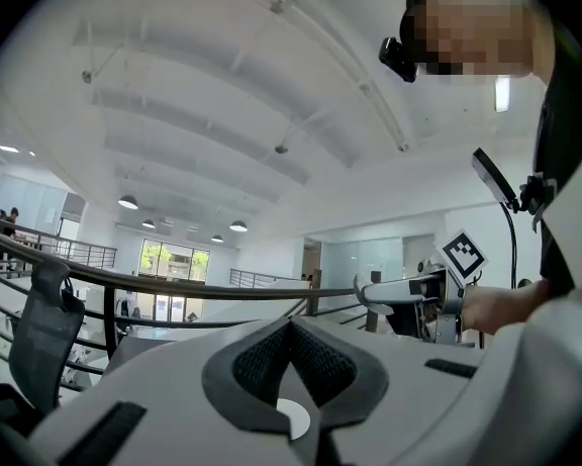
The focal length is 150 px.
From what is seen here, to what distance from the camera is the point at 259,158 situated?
11.592 ft

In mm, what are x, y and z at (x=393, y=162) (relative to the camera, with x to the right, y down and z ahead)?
(2058, -1452, 2606)

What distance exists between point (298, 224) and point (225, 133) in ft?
9.614

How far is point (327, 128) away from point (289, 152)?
1122 millimetres

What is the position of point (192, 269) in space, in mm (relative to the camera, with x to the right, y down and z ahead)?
(-4530, 1636, 6211)

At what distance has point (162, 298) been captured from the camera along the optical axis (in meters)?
5.925

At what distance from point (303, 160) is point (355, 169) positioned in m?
1.274

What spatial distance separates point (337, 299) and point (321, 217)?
3129 mm

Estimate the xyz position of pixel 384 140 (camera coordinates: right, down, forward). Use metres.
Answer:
(1.825, -1.854, 2.488)

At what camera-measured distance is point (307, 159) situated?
141.34 inches

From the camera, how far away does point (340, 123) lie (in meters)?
2.427

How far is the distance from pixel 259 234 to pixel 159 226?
4.492m

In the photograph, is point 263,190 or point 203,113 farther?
point 263,190

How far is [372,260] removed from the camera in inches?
173.72

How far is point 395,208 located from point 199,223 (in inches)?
282.92

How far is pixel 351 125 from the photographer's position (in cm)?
241.6

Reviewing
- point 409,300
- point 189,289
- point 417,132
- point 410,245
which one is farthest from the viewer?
point 410,245

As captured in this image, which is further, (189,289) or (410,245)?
(410,245)

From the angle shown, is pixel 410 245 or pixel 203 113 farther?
pixel 410 245

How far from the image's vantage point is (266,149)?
341.1 cm

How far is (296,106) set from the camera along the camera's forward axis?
2.242 m

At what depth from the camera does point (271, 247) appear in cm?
542.3

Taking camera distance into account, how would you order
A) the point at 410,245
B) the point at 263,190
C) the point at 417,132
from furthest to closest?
the point at 263,190 → the point at 410,245 → the point at 417,132
